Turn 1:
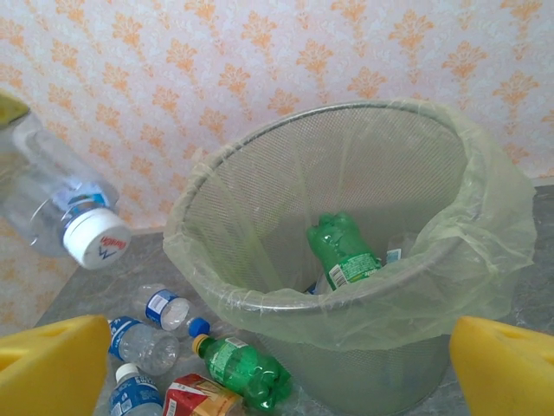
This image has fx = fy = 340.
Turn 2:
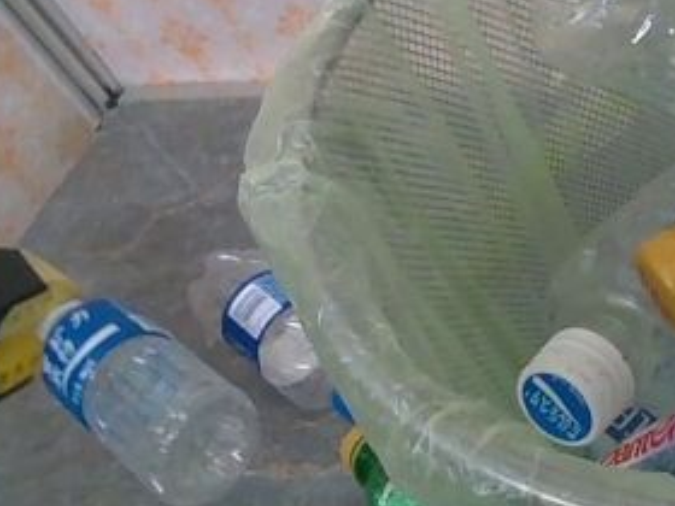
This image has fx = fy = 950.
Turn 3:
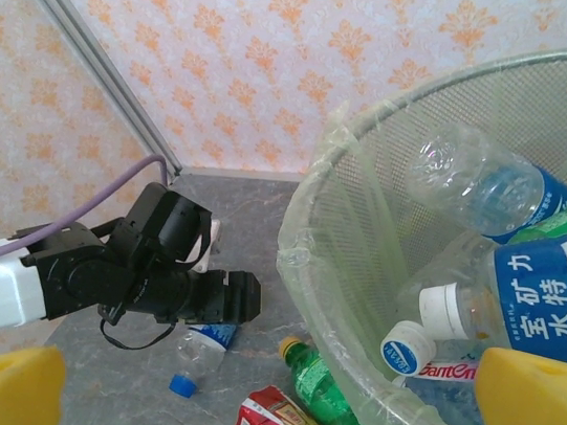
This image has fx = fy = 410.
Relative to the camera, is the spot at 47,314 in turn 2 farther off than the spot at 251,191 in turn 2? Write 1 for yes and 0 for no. 1
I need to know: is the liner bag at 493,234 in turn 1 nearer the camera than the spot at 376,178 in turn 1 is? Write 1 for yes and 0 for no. 1
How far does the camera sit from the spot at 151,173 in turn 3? Around 92.2 centimetres.
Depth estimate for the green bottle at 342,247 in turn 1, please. Maybe 37.6 centimetres.
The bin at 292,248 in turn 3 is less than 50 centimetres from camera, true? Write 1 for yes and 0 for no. 1
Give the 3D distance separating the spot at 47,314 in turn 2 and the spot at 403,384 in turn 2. Just about 38.5 centimetres.
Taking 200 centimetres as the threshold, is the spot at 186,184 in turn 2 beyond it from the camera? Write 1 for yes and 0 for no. 0
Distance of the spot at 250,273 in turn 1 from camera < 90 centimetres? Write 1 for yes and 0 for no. 1
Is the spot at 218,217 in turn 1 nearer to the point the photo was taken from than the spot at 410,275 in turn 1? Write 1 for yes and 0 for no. 0
